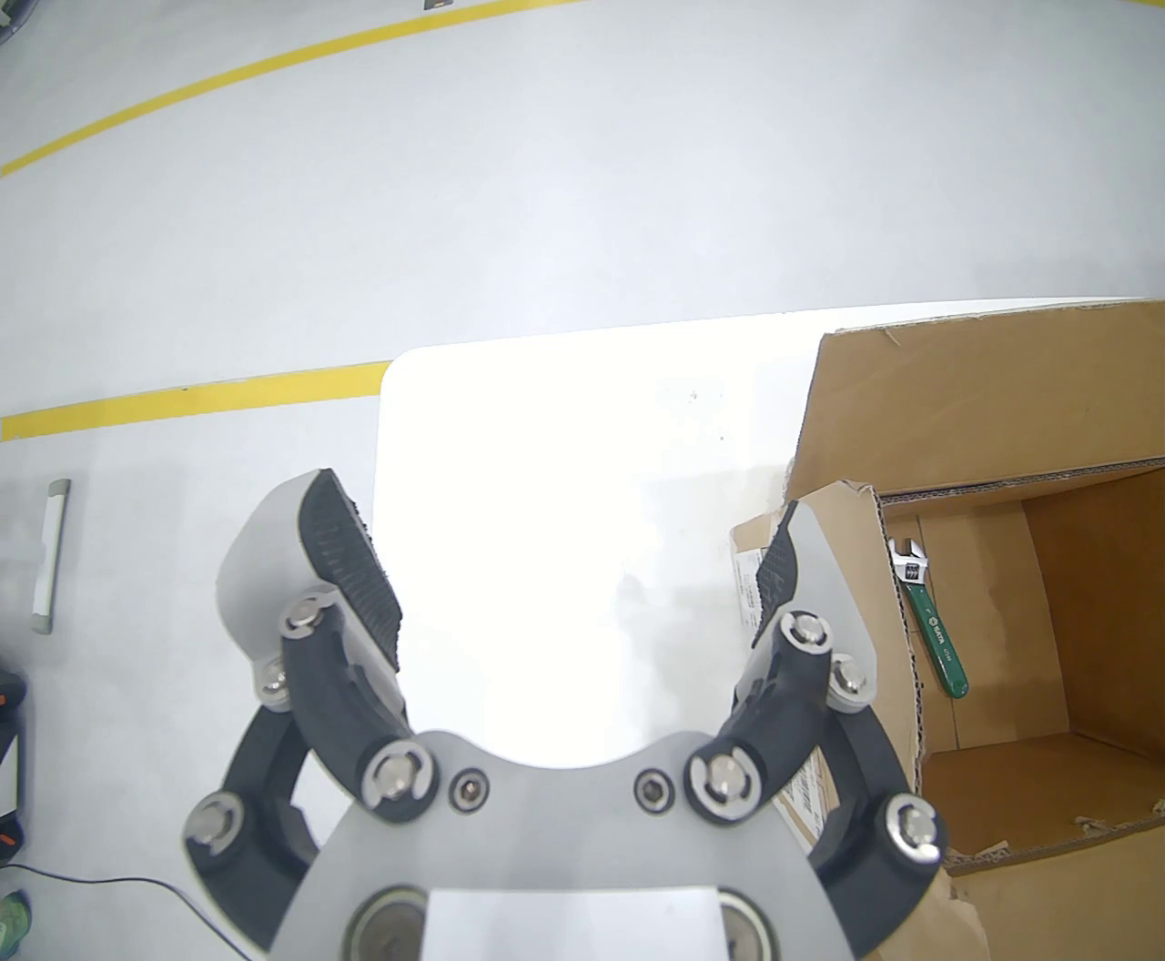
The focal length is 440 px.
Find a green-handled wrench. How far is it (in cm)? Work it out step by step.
Location: (907, 565)
Endpoints: (907, 553), (955, 697)
Size in pixels = √((955 - 907)² + (697 - 553)²) = 152 px
Actual size ≈ 13.7 cm
Distance from the camera = focal length × actual size / size in pixels = 440 × 13.7 / 152 = 39.7 cm
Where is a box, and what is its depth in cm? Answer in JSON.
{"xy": [1008, 441], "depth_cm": 24.9}
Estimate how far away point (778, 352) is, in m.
0.470
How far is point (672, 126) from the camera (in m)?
1.295
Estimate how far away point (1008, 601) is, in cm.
38.9
